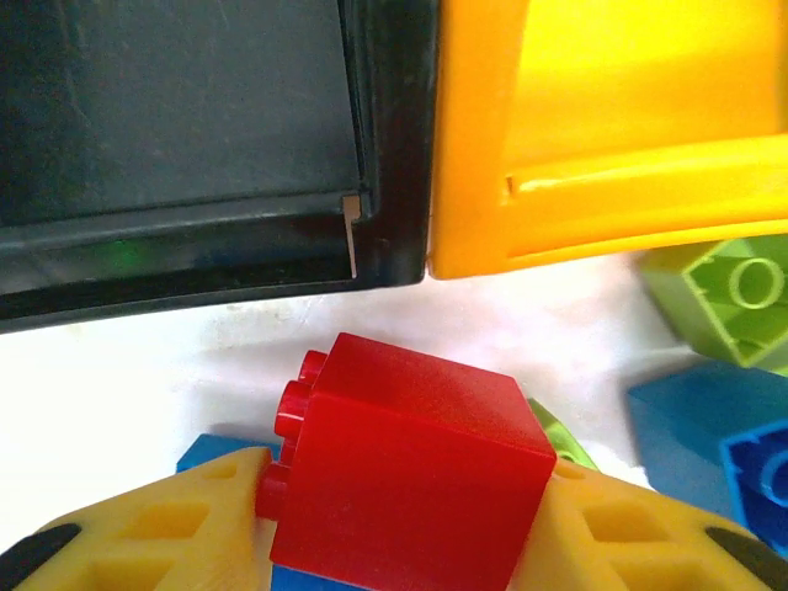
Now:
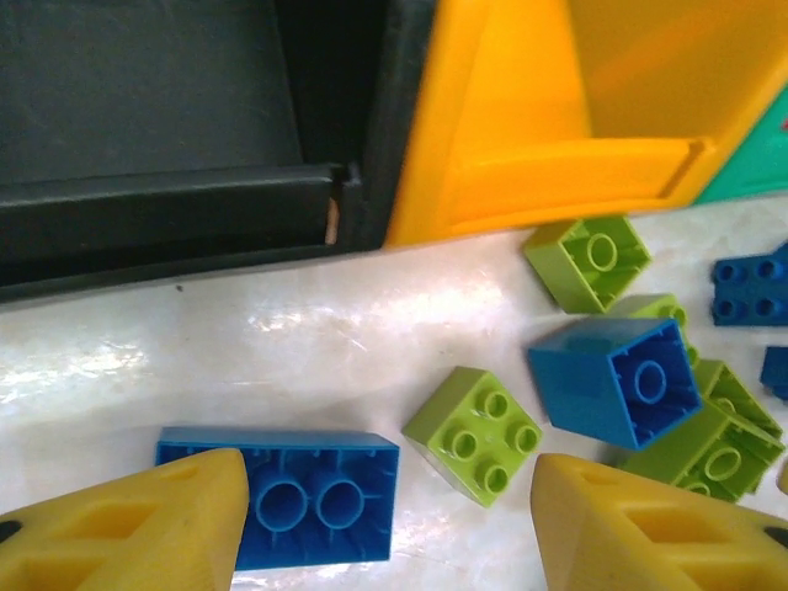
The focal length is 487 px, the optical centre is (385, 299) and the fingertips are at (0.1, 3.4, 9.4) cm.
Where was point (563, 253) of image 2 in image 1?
[688, 286]
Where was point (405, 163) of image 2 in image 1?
[433, 192]
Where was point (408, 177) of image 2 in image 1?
[440, 207]
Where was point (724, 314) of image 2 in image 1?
out of view
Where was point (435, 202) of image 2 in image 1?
[484, 233]
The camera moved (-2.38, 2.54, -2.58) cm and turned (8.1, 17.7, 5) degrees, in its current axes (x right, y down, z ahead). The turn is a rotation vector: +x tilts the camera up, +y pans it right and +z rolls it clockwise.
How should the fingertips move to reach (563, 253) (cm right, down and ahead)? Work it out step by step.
Match in image 1: (688, 286)
Lens distortion: small
Corrected for the turn = (688, 286) rotated by (-8.1, -17.7, -5) degrees = (510, 336)
Parallax in y = 336 − 253 = 83 px
Pixels from centre = 336 − 299 = 37 px
Depth = (focal length × move down − pixels from centre × move ahead) ÷ parallax = (487 × 2.54 − 37 × (-2.58)) ÷ 83 = (1236.98 − (-95.46)) ÷ 83 = 1332.44 ÷ 83 = 16.1 cm
Right of the camera = (x − centre x) × depth ÷ focal length = (563 − 385) × 16.1 ÷ 487 = 5.9 cm
Down from the camera = (y − centre y) × depth ÷ focal length = (253 − 299) × 16.1 ÷ 487 = -1.5 cm
Offset = (right, down, depth) − fingertips = (5.9, -1.5, 16.1) − (0.1, 3.4, 9.4) = (5.8, -4.9, 6.7) cm
Is that point where the fingertips would close? no
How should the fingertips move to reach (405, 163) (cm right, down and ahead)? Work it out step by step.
Match in image 1: (433, 192)
Lens distortion: small
Corrected for the turn = (433, 192) rotated by (-8.1, -17.7, -5) degrees = (275, 264)
Parallax in x = 275 − 405 = -130 px
Pixels from centre = 275 − 385 = -110 px
Depth = (focal length × move right − pixels from centre × move ahead) ÷ parallax = (487 × (-2.38) − (-110) × (-2.58)) ÷ (-130) = (-1159.06 − 283.8) ÷ (-130) = -1442.86 ÷ (-130) = 11.1 cm
Right of the camera = (x − centre x) × depth ÷ focal length = (405 − 385) × 11.1 ÷ 487 = 0.5 cm
Down from the camera = (y − centre y) × depth ÷ focal length = (163 − 299) × 11.1 ÷ 487 = -3.1 cm
Offset = (right, down, depth) − fingertips = (0.5, -3.1, 11.1) − (0.1, 3.4, 9.4) = (0.4, -6.5, 1.7) cm
Is that point where the fingertips would close? no
